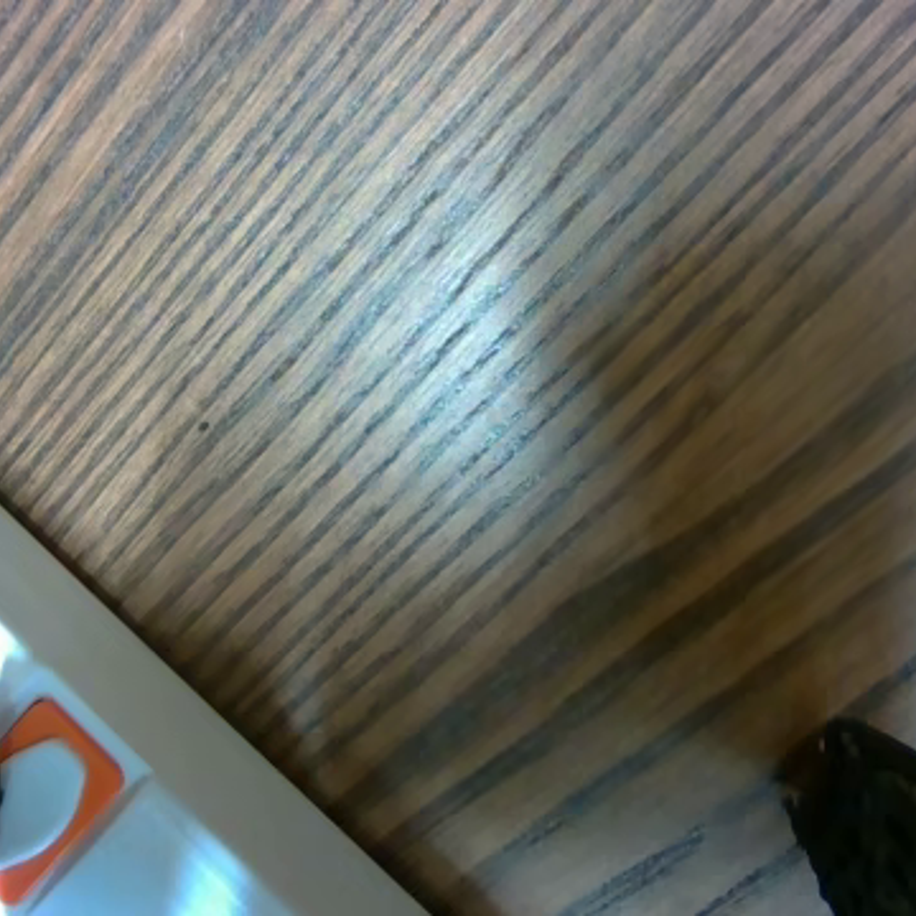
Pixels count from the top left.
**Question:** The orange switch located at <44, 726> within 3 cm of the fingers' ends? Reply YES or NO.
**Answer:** NO.

